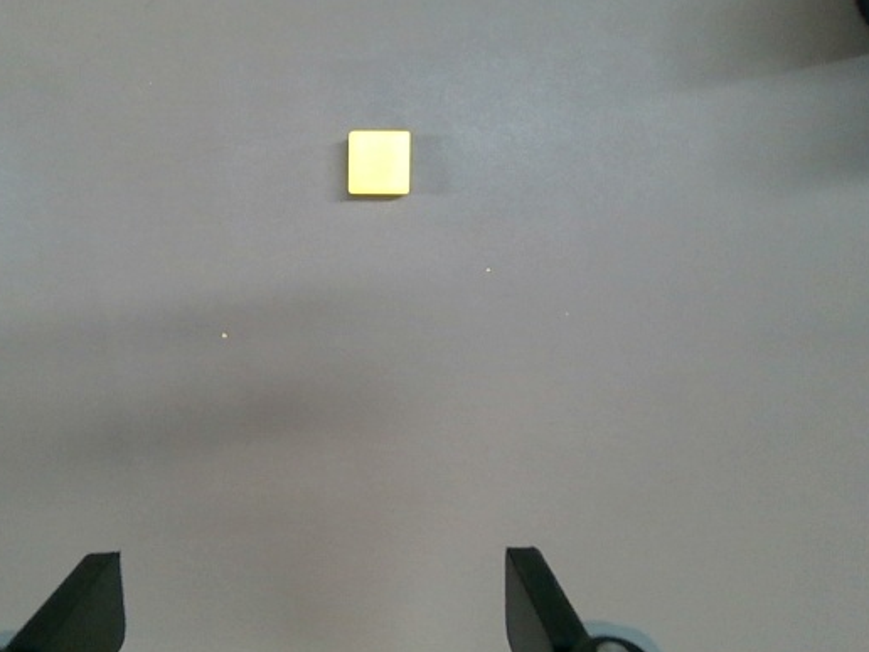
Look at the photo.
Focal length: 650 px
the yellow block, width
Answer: 4.9 cm.
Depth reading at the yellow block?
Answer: 52.6 cm.
